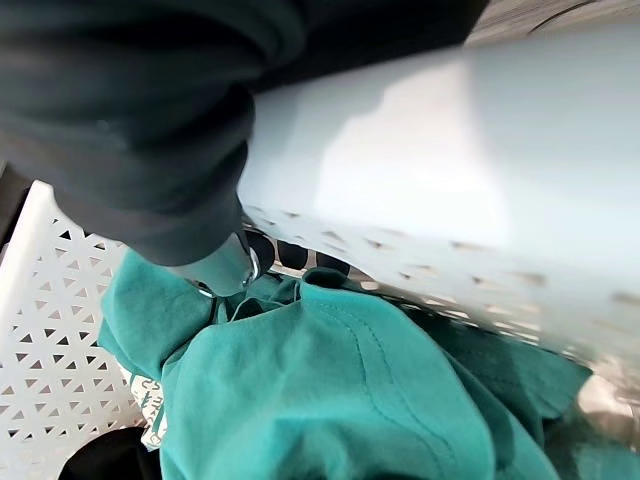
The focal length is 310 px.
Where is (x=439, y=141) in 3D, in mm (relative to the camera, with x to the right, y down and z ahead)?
(21, -18, 50)

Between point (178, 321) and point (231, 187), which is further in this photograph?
point (178, 321)

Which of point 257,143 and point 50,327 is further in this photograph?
point 50,327

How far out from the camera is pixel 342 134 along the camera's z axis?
2.43 inches

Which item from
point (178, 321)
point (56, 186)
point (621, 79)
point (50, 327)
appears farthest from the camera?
point (50, 327)

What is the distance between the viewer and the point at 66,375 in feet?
0.68

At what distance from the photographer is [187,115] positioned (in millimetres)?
61

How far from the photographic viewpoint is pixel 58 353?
19.9cm

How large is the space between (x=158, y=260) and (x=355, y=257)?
0.05m

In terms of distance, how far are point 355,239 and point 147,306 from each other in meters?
0.11

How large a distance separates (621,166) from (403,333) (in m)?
0.06

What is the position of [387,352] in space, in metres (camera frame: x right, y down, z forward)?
(0.025, 0.029, 0.094)

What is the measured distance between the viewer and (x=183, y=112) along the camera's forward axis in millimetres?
60

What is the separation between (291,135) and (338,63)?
0.02 meters

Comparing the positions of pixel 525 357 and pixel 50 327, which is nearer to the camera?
pixel 525 357

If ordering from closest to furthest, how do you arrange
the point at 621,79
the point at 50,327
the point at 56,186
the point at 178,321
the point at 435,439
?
the point at 621,79
the point at 56,186
the point at 435,439
the point at 178,321
the point at 50,327

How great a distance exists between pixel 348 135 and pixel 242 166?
3.2cm

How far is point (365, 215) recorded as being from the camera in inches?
2.46

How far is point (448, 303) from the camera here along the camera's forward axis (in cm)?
9.1

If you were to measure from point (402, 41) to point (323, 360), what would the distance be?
0.263ft

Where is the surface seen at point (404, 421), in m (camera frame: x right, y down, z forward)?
(0.027, 0.045, 0.085)

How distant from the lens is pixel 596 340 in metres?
0.07

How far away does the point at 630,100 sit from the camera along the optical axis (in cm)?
3.7
